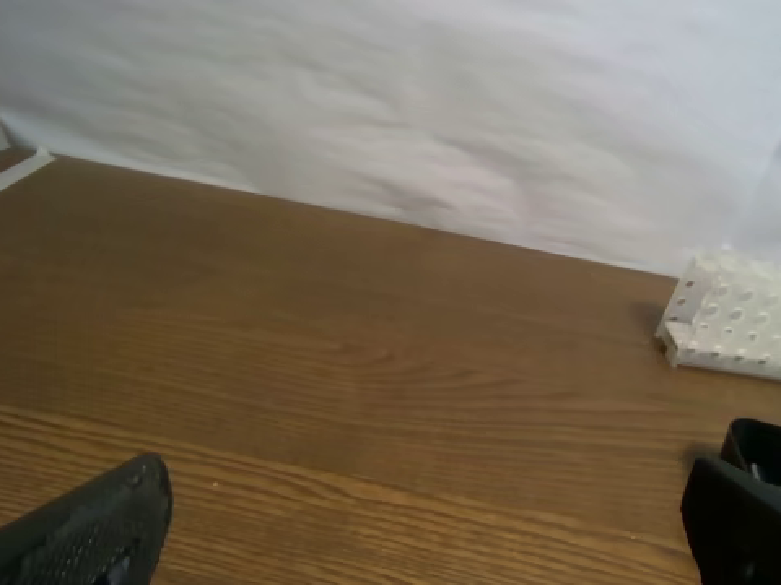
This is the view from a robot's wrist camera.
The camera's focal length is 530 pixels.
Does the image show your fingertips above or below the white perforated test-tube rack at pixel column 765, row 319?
below
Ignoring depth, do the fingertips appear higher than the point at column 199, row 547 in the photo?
yes
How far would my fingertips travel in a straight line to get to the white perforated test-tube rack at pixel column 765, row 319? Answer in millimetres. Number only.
449
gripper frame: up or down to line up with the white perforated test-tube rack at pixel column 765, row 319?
down
